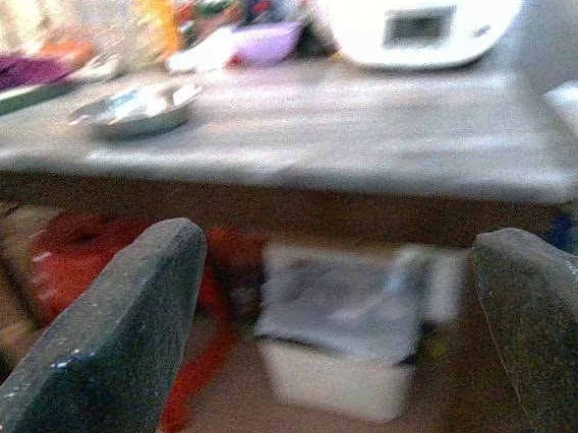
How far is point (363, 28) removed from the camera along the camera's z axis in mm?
698

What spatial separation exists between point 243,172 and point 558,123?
39.0 centimetres

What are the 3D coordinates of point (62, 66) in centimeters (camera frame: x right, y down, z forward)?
(-44.5, -29.6, 82.2)

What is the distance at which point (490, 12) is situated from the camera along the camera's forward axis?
62.4cm

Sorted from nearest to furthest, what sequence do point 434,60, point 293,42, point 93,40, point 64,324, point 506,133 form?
1. point 64,324
2. point 506,133
3. point 434,60
4. point 293,42
5. point 93,40

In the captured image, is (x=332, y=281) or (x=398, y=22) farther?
(x=332, y=281)

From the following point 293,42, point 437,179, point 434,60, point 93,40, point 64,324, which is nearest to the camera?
point 64,324

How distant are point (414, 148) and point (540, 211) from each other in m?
0.12

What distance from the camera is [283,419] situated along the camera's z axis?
3.137ft

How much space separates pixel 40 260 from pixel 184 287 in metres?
0.89

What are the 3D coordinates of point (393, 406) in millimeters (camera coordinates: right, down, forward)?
(225, 408, 881)

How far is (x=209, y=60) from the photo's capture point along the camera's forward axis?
92.0 cm

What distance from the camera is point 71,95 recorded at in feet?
2.65

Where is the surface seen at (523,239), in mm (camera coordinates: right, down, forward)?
(50, 5, 87)

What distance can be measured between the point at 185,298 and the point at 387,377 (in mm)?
832

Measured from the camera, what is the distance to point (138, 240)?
8.6 cm

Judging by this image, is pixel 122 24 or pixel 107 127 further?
pixel 122 24

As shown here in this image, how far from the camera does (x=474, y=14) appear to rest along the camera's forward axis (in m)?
0.63

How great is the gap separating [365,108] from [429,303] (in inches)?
19.73

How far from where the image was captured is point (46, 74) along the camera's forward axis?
80.5cm

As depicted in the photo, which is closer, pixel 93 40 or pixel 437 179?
pixel 437 179

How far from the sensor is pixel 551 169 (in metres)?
0.34

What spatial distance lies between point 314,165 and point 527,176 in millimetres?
179
